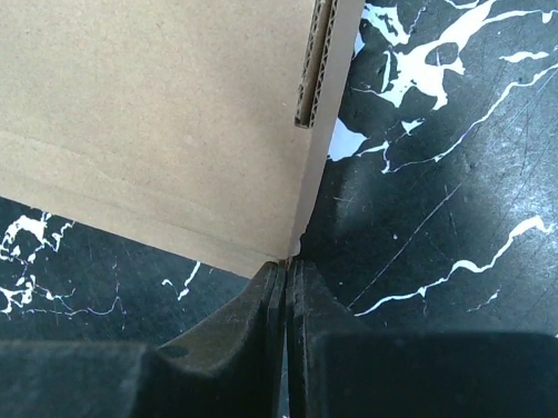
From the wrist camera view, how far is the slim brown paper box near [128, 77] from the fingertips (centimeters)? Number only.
8.0

